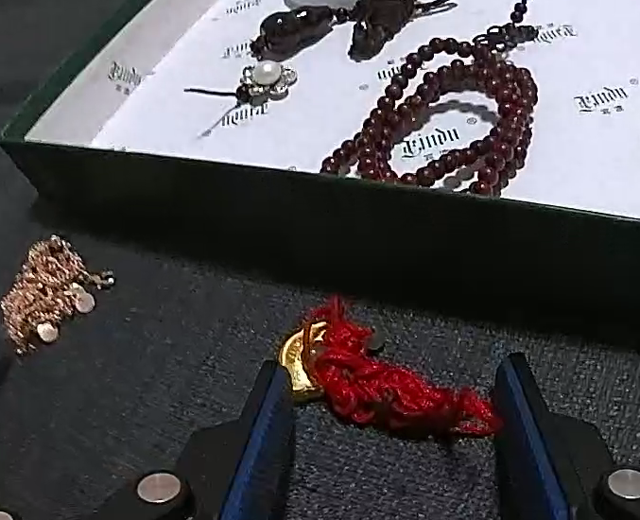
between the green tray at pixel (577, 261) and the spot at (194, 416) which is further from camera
When the green tray at pixel (577, 261) and the spot at (194, 416) are compared by camera distance, the farther is the spot at (194, 416).

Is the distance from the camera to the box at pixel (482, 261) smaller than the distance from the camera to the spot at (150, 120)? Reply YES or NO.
YES

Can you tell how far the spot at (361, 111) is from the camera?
The z-distance from the camera to the spot at (361, 111) is 0.192 m.

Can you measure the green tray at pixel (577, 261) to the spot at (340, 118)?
Measured point to point, the green tray at pixel (577, 261) and the spot at (340, 118) are 0.104 m apart.

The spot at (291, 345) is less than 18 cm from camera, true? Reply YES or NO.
YES

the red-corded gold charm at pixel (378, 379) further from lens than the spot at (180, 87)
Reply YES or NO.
NO

